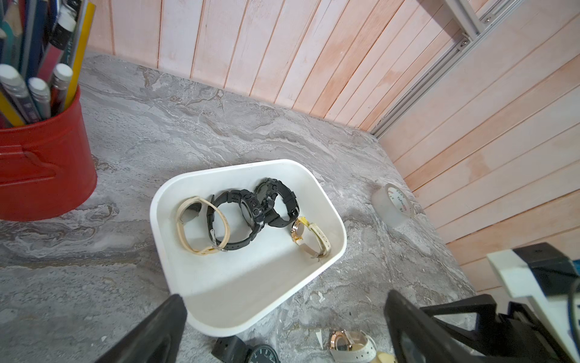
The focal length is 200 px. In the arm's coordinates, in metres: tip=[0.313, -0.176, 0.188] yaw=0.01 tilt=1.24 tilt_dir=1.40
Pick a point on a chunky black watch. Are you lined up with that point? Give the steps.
Chunky black watch: at (230, 351)
Spot straight below the gripper: (223, 335)
Offset right in the picture ≈ 0.017 m
Offset up in the picture ≈ -0.007 m
Picture right, in the arm's axes = (cos(yaw), sin(yaw)) = (cos(0.01), sin(0.01)) = (1.000, 0.010)
Picture up, in the arm's axes = (-sin(yaw), cos(yaw)) = (-0.010, 1.000)
Move = offset right · picture right + offset up · picture up = 0.017 · (1.000, 0.010) + (-0.007) · (-0.010, 1.000) = (0.017, -0.007) m
New position = tip + move = (0.313, -0.176) + (0.017, -0.007) = (0.330, -0.183) m
Distance to move = √(0.017² + (-0.007)²) = 0.018 m
Lined up (within 0.02 m)? 0.018 < 0.02, so yes
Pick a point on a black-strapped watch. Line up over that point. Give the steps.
Black-strapped watch: at (270, 187)
Spot straight below the gripper: (223, 335)
Offset right in the picture ≈ 0.036 m
Offset up in the picture ≈ 0.172 m
Picture right, in the arm's axes = (cos(yaw), sin(yaw)) = (cos(0.01), sin(0.01)) = (1.000, 0.010)
Picture up, in the arm's axes = (-sin(yaw), cos(yaw)) = (-0.010, 1.000)
Move = offset right · picture right + offset up · picture up = 0.036 · (1.000, 0.010) + 0.172 · (-0.010, 1.000) = (0.034, 0.172) m
New position = tip + move = (0.313, -0.176) + (0.034, 0.172) = (0.347, -0.004) m
Distance to move = √(0.034² + 0.172²) = 0.175 m
Lined up to begin with (within 0.02 m)? 0.175 ≥ 0.02, so no
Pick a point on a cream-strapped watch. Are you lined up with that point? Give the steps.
Cream-strapped watch: at (301, 222)
Spot straight below the gripper: (223, 335)
Offset right in the picture ≈ 0.103 m
Offset up in the picture ≈ 0.150 m
Picture right, in the arm's axes = (cos(yaw), sin(yaw)) = (cos(0.01), sin(0.01)) = (1.000, 0.010)
Picture up, in the arm's axes = (-sin(yaw), cos(yaw)) = (-0.010, 1.000)
Move = offset right · picture right + offset up · picture up = 0.103 · (1.000, 0.010) + 0.150 · (-0.010, 1.000) = (0.101, 0.151) m
New position = tip + move = (0.313, -0.176) + (0.101, 0.151) = (0.414, -0.025) m
Distance to move = √(0.101² + 0.151²) = 0.182 m
Lined up (within 0.02 m)? 0.182 ≥ 0.02, so no
